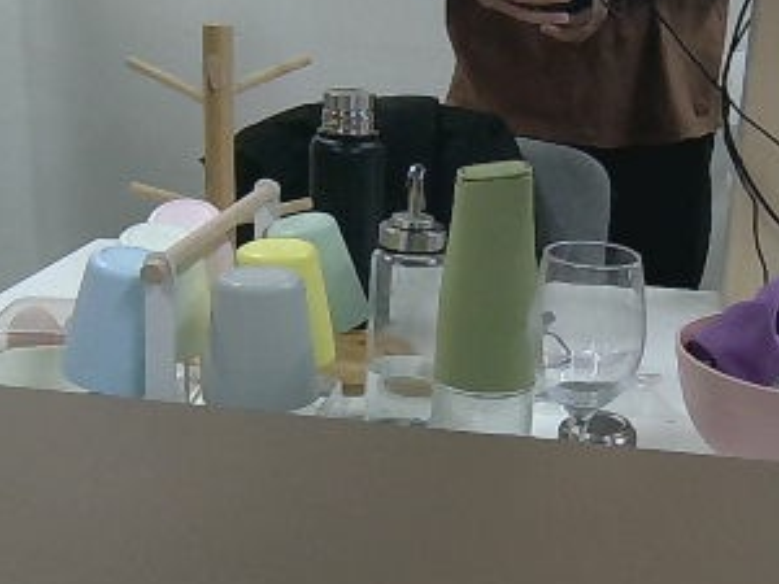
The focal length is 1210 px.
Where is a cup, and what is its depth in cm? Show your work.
Location: (260, 356)
Edges: (211, 338), (312, 338)
Size in the image = 312 - 211 = 101 px
Real size: about 6.3 cm
Depth = focal length * real size / size in the image = 1210 * 6.3 / 101 = 75.5 cm
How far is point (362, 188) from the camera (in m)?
1.105
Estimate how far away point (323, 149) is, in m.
1.106
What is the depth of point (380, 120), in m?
1.429
